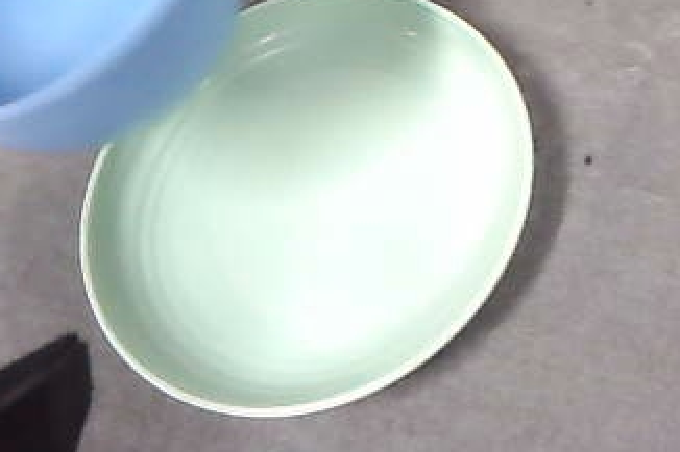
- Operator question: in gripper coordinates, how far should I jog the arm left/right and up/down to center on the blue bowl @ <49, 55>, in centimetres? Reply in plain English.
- It's 15.9 cm to the left and 3.7 cm down.
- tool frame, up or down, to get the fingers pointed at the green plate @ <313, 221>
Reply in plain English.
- The gripper should go down.
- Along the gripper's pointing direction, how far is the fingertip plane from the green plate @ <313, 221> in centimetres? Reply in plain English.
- Looks like 26.3 cm.
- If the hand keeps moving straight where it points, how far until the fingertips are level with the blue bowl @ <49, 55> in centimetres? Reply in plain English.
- About 27.0 cm, forward only.
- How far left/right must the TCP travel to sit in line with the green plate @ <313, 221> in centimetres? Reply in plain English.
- Should be 5.3 cm to the left.
